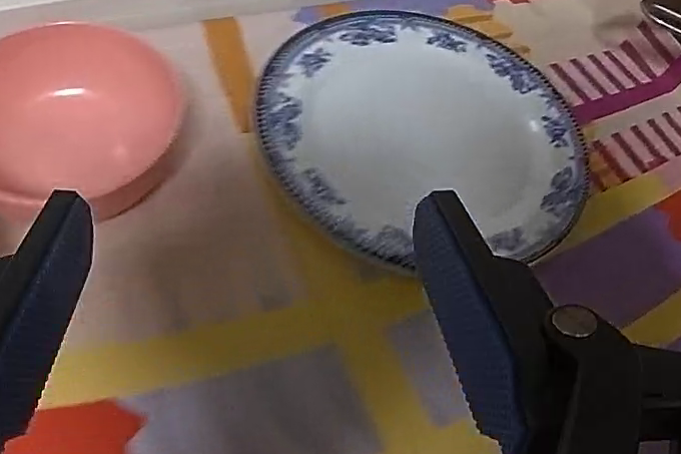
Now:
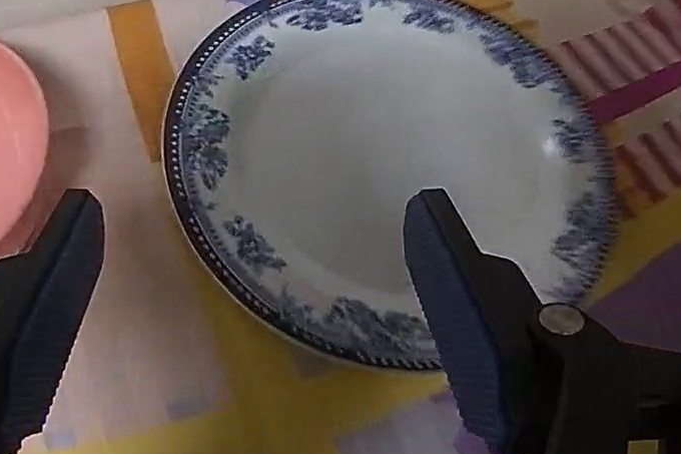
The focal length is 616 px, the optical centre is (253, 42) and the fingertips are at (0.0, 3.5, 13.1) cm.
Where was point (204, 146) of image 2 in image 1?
[283, 121]
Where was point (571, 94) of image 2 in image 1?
[556, 99]
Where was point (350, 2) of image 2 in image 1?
[386, 26]
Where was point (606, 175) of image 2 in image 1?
[583, 157]
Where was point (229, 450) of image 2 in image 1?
[308, 332]
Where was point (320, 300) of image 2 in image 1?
[373, 226]
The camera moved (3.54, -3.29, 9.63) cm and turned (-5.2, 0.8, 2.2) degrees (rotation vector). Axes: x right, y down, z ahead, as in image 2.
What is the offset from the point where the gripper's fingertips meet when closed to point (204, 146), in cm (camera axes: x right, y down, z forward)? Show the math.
Same point in image 1: (283, 121)
Lens distortion: small
With the camera's turn undone = (283, 121) rotated by (5.2, -0.8, -2.2) degrees = (276, 64)
Parallax in y = 64 - 146 = -82 px
Pixels from centre = 64 - 42 = 22 px
Depth = (focal length × move down - pixels from centre × move ahead) / parallax = (616 × (-3.29) - 22 × 9.63) / (-82) = (-2026.64 - 211.86) / (-82) = -2238.5 / (-82) = 27.3 cm
Right of the camera = (x - centre x) × depth / focal length = (204 - 253) × 27.3 / 616 = -2.2 cm
Down from the camera = (y - centre y) × depth / focal length = (146 - 42) × 27.3 / 616 = 4.6 cm
From the fingertips = (right, down, depth) - fingertips = (-2.2, 4.6, 27.3) - (0.0, 3.5, 13.1) = (-2.2, 1.1, 14.2) cm
Would the fingertips close on that exact spot? no
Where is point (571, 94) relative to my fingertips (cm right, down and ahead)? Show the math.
Same point in image 1: (556, 99)
Lens distortion: large, but it has little effect on this depth
With the camera's turn undone = (556, 99) rotated by (5.2, -0.8, -2.2) degrees = (545, 31)
Parallax in y = 31 - 94 = -63 px
Pixels from centre = 31 - 42 = -11 px
Depth = (focal length × move down - pixels from centre × move ahead) / parallax = (616 × (-3.29) - (-11) × 9.63) / (-63) = (-2026.64 - (-105.93)) / (-63) = -1920.71 / (-63) = 30.5 cm
Right of the camera ≈ 17.4 cm
Down from the camera ≈ 2.9 cm
From the fingertips = (right, down, depth) - fingertips = (17.4, 2.9, 30.5) - (0.0, 3.5, 13.1) = (17.4, -0.6, 17.4) cm
Would the fingertips close on that exact spot? no
